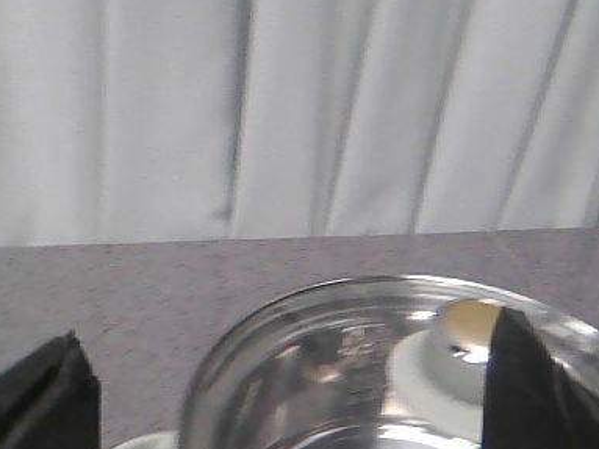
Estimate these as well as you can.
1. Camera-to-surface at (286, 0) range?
61.6 cm.
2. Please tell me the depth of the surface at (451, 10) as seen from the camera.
67.5 cm.
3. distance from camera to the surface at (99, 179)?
66.4 cm.
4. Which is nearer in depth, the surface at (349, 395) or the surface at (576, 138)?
The surface at (349, 395).
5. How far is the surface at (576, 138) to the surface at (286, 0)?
34.0 cm.
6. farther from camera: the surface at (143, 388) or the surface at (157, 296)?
The surface at (157, 296).
